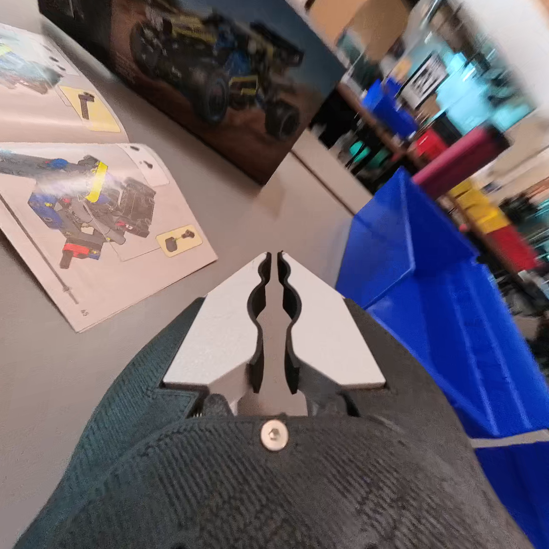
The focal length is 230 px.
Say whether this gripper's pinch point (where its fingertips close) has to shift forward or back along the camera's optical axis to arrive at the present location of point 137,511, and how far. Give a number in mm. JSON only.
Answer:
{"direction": "back", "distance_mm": 113}

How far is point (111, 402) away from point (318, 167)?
1.540ft

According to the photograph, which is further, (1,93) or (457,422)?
(1,93)

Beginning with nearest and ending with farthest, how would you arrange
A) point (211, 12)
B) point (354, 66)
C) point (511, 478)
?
point (211, 12) < point (511, 478) < point (354, 66)

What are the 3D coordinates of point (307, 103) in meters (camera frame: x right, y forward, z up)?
(0.032, 0.223, 0.165)

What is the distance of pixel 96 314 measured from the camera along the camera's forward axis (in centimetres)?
13.1

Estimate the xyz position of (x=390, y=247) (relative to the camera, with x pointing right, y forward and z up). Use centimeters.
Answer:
(11.1, 21.9, 2.5)

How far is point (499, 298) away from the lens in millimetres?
320

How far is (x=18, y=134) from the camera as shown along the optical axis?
0.483 ft

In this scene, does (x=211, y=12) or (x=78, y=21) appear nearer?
(x=211, y=12)

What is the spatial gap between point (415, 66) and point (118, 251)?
6.64 metres

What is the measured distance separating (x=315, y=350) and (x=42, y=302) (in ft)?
0.47

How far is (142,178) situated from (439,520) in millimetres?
212

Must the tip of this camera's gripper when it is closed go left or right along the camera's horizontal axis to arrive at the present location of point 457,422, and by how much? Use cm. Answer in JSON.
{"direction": "right", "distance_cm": 4.4}

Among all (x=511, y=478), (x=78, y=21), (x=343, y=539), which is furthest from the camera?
(x=511, y=478)

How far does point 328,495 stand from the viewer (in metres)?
0.04

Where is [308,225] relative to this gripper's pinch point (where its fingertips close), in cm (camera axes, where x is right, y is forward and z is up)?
(4.8, 16.9, 5.4)

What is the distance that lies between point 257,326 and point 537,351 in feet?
11.13

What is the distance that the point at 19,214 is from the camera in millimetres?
121

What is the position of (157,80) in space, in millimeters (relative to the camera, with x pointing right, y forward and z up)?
(-116, 229, 193)

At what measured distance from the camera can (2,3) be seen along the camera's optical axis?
0.20 meters

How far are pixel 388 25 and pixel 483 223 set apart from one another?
1220 millimetres

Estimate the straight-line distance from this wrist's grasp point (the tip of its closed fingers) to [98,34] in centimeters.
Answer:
26.9

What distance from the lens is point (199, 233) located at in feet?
0.63

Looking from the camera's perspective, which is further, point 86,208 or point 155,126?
point 155,126

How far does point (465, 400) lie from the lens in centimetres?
22.2

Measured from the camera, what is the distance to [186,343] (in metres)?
0.07
